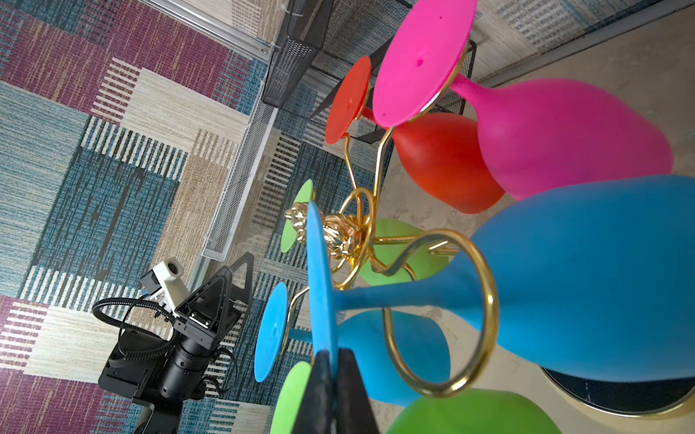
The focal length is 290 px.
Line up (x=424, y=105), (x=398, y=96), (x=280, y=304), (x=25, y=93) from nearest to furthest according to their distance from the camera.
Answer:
1. (x=424, y=105)
2. (x=398, y=96)
3. (x=280, y=304)
4. (x=25, y=93)

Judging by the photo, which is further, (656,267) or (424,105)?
(424,105)

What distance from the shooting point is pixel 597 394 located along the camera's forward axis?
0.961 ft

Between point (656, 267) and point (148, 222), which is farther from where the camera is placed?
point (148, 222)

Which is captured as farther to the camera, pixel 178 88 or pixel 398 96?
pixel 178 88

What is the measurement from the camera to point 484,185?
28.0cm

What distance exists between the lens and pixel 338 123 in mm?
257

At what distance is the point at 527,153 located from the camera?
0.558ft

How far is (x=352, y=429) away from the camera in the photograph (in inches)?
2.60

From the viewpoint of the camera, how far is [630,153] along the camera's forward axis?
0.16m

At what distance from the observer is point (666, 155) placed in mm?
175

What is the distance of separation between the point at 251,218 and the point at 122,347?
0.42 m

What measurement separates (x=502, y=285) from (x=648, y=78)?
389 mm

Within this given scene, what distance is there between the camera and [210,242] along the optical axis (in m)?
0.71

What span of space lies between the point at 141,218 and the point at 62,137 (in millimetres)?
225

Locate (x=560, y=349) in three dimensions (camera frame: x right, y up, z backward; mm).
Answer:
(77, -45, -114)

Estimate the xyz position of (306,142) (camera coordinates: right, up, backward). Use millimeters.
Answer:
(-118, 198, -817)

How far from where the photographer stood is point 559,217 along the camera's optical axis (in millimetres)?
122

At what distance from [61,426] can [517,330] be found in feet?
3.16

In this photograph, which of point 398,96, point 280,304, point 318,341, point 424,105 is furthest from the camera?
point 280,304

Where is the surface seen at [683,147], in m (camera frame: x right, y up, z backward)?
(0.321, 0.064, -0.296)

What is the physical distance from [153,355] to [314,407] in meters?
0.44

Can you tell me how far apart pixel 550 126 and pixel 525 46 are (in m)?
0.44
